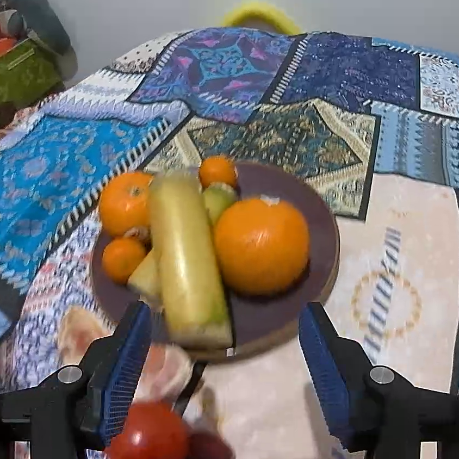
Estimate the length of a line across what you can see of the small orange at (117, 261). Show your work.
Physical span ≈ 3.4 cm
Edges: (107, 275), (135, 239)
Span in pixels = √((135 − 107)² + (275 − 239)²) = 46 px
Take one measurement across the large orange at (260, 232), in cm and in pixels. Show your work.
Physical span ≈ 6.2 cm
Edges: (258, 198), (266, 294)
Span in pixels = √((266 − 258)² + (294 − 198)²) = 96 px
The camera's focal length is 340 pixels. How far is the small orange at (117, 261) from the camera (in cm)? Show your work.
Depth = focal length × physical span / span in pixels = 340 × 3.4 / 46 = 25.1 cm
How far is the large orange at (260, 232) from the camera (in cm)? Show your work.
Depth = focal length × physical span / span in pixels = 340 × 6.2 / 96 = 22.0 cm
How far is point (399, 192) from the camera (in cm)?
28.2
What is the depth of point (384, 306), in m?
0.21
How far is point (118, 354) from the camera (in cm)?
8.5
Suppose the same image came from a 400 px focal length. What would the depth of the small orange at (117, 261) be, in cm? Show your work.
Depth = focal length × physical span / span in pixels = 400 × 3.4 / 46 = 29.6 cm
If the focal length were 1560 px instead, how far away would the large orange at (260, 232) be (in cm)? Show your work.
Depth = focal length × physical span / span in pixels = 1560 × 6.2 / 96 = 100.8 cm
